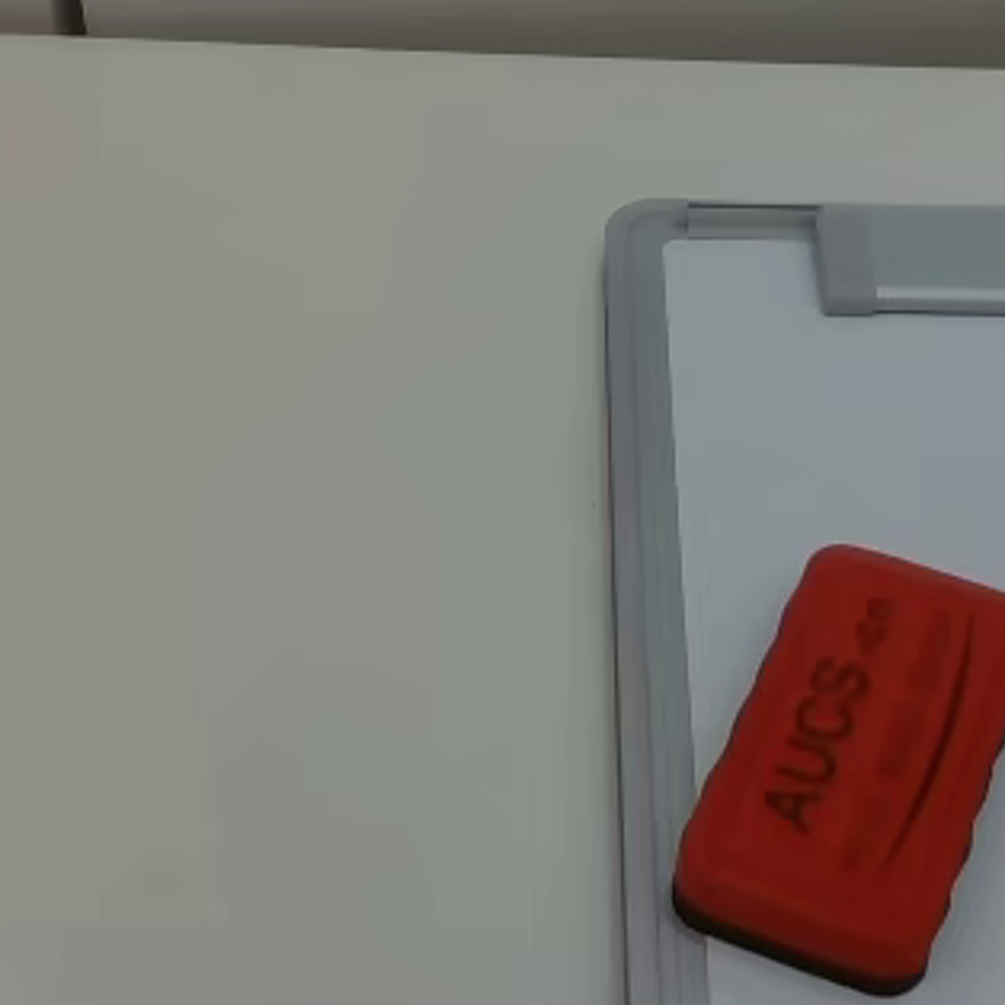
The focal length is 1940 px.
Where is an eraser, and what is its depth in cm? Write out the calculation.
Pixel: (824, 843)
Edges: (736, 719), (976, 808)
Span in pixels = √((976 - 736)² + (808 - 719)²) = 256 px
True span ≈ 5.6 cm
Distance = focal length × true span / span in pixels = 1940 × 5.6 / 256 = 42.4 cm
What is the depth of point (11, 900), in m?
0.434
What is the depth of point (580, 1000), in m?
0.421
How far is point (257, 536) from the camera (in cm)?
50.9
